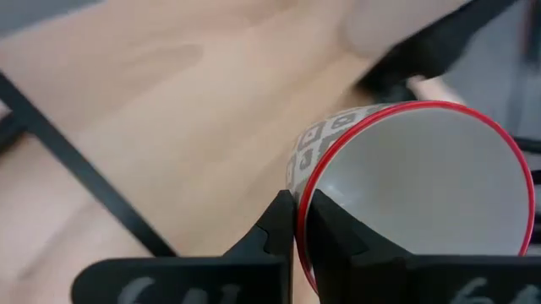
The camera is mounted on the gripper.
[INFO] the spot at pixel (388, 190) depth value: 13.2 cm.
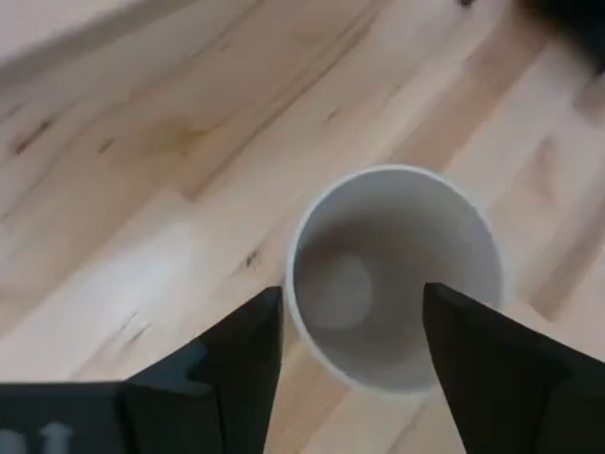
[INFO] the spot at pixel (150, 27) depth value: 28.7 cm.
